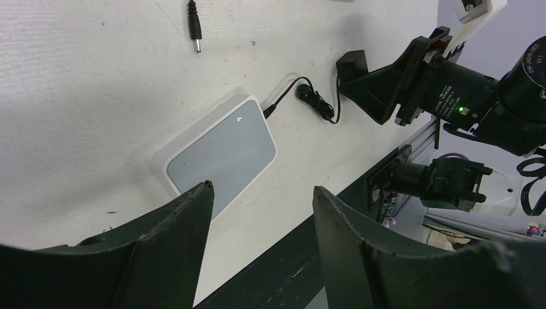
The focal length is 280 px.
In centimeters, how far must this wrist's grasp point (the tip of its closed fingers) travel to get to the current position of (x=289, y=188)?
18.8

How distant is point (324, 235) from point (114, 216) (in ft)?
0.511

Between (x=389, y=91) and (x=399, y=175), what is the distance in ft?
0.818

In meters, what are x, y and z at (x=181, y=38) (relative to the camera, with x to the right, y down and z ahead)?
(-0.068, -0.091, 0.211)

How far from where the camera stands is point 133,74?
190mm

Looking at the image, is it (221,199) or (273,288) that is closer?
(221,199)

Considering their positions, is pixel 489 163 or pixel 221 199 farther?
pixel 489 163

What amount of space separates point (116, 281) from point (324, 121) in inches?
12.97

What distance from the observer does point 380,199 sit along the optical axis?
0.527 metres

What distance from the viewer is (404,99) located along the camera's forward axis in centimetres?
31.0

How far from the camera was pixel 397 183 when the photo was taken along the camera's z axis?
522mm

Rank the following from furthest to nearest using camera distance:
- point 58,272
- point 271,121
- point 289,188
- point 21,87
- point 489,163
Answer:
1. point 489,163
2. point 289,188
3. point 271,121
4. point 21,87
5. point 58,272

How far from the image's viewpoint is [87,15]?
0.167 meters

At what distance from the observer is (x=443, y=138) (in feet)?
2.454

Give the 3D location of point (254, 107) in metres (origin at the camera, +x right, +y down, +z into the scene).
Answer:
(-0.016, -0.045, 0.250)

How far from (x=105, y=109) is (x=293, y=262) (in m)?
0.284

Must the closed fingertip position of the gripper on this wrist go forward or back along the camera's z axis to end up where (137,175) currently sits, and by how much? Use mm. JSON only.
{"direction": "forward", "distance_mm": 54}

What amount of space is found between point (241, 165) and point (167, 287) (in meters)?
0.165

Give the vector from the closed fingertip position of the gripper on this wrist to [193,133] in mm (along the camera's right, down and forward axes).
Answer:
(-57, -36, 71)

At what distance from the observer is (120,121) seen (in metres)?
0.189

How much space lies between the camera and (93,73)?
0.569ft

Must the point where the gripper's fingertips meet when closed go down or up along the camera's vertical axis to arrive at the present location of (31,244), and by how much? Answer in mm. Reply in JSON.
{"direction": "down", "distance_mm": 35}

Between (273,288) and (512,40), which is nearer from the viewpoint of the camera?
(273,288)

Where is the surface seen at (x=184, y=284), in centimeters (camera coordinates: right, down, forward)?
(-3.3, 4.8, 10.5)

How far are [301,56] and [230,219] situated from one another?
7.58 inches

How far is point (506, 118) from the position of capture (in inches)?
9.97

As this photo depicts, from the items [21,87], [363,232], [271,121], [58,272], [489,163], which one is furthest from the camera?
[489,163]
